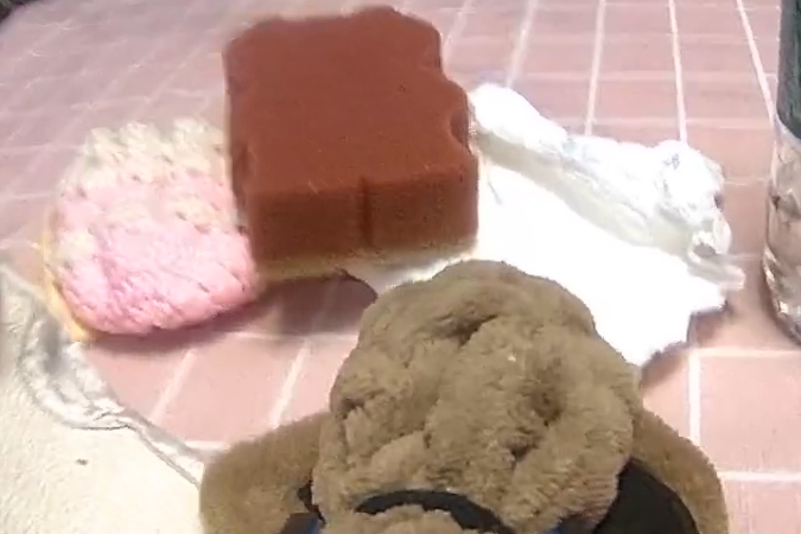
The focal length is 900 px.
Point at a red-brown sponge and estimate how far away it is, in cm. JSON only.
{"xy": [348, 122], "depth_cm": 25.3}
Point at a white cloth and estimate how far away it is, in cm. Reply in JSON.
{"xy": [625, 224], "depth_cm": 25.8}
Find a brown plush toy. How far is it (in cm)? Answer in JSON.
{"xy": [481, 385], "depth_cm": 14.8}
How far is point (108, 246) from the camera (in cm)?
27.7
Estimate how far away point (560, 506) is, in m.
0.136
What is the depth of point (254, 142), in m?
0.249
